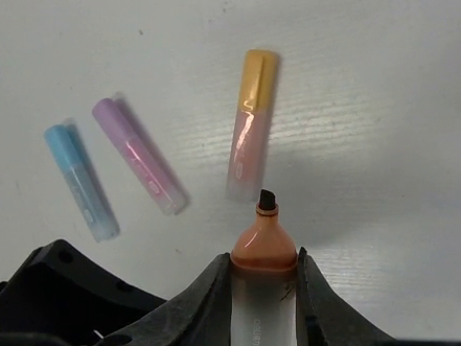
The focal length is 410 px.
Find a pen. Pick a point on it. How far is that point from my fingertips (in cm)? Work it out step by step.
Where the fingertips would meet: at (264, 265), depth ≈ 14.9 cm
Pen: at (65, 147), depth ≈ 38.6 cm
Ahead = object depth - fingertip depth = 38.6 - 14.9 = 23.7 cm
Right of the fingertips ≈ -19.7 cm
Down from the fingertips ≈ -8.1 cm
Total distance = sqrt(ahead^2 + right^2 + down^2) = sqrt(23.7^2 + (-19.7)^2 + (-8.1)^2) = 31.9 cm
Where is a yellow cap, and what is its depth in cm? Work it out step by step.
Pixel: (260, 67)
Edge pixels: (253, 110), (263, 51)
Apparent size = sqrt((263 - 253)^2 + (110 - 51)^2) = 60 px
Real size ≈ 4.4 cm
Depth = focal length * real size / apparent size = 410 * 4.4 / 60 = 30.1 cm
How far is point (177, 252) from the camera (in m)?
0.382
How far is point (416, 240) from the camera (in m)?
0.302
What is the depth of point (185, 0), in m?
0.329
